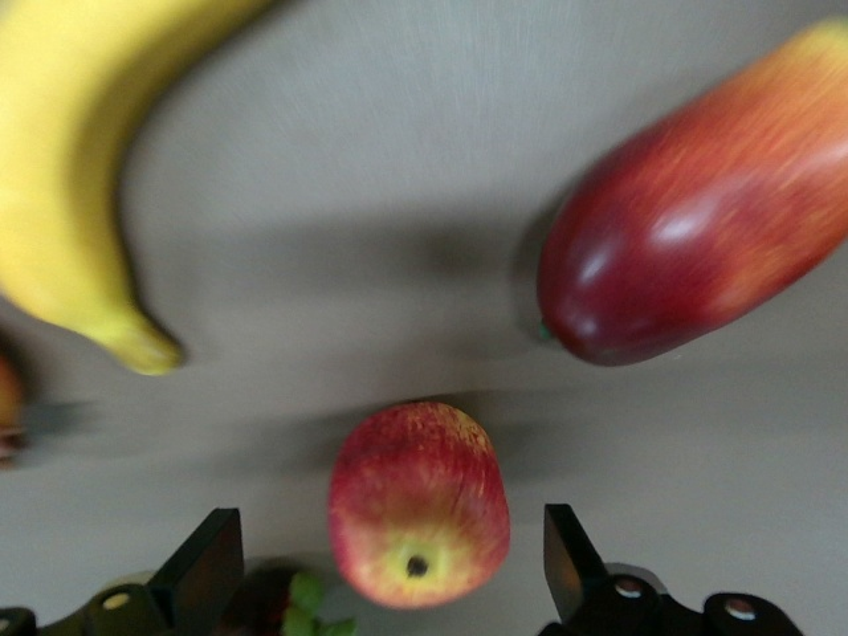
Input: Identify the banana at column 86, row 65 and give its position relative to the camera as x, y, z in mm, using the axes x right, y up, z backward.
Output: (-100, 75, -148)
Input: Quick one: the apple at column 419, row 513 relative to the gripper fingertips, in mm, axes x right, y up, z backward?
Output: (7, -2, -9)
